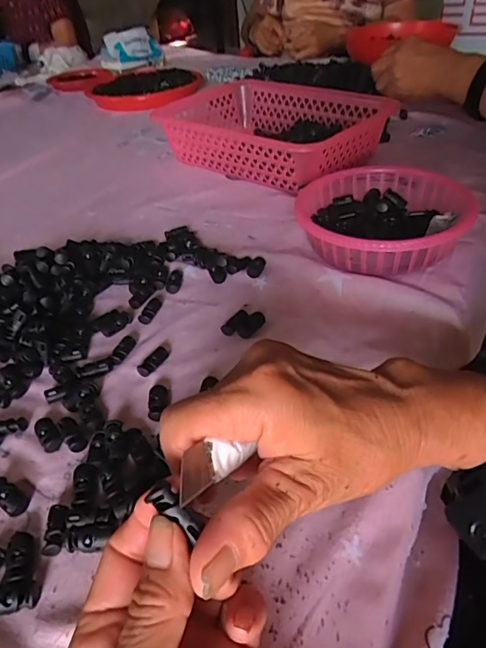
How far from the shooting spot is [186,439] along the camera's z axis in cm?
19.7

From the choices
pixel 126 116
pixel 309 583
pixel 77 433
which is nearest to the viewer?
pixel 309 583

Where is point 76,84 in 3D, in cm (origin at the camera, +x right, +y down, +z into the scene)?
(-38.3, -55.1, 109.6)

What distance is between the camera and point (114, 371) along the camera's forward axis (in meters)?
0.38

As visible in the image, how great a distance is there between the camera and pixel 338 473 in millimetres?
203

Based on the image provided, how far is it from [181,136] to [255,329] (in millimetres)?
369

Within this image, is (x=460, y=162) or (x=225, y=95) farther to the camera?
(x=225, y=95)

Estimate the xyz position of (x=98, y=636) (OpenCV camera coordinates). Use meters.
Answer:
(-0.053, 0.115, 0.176)

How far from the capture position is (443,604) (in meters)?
0.26

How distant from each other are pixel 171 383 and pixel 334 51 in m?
1.03

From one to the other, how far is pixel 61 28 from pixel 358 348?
4.697 feet

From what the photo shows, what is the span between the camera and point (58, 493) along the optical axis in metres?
0.31

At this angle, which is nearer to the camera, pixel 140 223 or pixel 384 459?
pixel 384 459

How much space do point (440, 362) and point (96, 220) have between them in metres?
0.43

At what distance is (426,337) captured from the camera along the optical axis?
386 millimetres

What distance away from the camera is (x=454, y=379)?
0.25 m

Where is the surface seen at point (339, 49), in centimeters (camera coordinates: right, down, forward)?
(22.0, -62.6, 108.6)

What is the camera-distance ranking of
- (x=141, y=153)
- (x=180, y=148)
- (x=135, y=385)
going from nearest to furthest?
(x=135, y=385)
(x=180, y=148)
(x=141, y=153)

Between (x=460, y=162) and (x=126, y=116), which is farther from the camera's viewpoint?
(x=126, y=116)

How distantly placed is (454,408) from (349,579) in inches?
4.21

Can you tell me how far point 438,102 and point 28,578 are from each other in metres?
0.79

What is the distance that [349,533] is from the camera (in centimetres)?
26.9

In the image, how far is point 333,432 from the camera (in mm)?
201
